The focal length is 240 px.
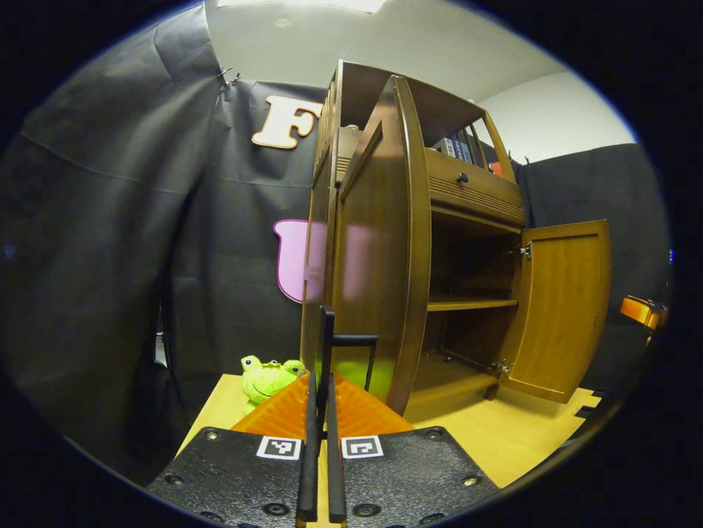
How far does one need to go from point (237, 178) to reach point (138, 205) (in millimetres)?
404

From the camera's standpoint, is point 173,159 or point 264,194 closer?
point 173,159

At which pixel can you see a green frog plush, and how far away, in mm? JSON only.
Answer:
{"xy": [268, 378], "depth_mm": 402}

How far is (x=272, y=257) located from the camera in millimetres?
701

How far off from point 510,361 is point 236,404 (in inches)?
30.14

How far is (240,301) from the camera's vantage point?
0.651m

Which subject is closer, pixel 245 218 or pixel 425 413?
pixel 425 413

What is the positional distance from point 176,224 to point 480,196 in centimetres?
70.6

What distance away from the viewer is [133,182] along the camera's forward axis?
269mm

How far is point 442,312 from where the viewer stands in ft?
2.726

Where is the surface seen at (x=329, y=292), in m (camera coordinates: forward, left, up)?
(0.365, 0.035, -0.052)

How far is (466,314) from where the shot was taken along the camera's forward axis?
74.2 cm

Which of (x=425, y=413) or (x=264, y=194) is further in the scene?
(x=264, y=194)

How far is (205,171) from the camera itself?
1.803 ft

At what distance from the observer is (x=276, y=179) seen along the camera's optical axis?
0.708 m

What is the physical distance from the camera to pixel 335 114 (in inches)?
15.71

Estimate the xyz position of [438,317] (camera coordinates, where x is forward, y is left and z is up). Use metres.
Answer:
(0.827, -0.334, -0.227)

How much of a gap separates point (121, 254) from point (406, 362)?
46.5 centimetres
